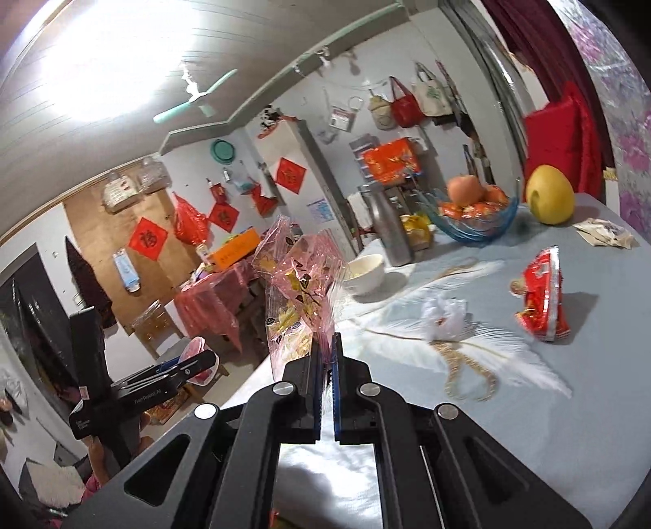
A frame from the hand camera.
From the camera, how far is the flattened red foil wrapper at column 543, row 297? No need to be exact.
0.21 m

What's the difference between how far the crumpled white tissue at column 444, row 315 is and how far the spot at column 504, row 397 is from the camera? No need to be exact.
0.12 m

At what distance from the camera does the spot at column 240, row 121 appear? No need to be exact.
2.58 m

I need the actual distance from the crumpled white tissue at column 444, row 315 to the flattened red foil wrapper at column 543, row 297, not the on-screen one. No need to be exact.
0.14 m

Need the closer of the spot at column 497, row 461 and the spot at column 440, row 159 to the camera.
The spot at column 497, row 461

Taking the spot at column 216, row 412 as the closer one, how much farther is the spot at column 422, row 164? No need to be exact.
2.03 m

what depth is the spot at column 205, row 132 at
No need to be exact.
2.31 m

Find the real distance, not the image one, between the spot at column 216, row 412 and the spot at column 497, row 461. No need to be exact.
0.08 m

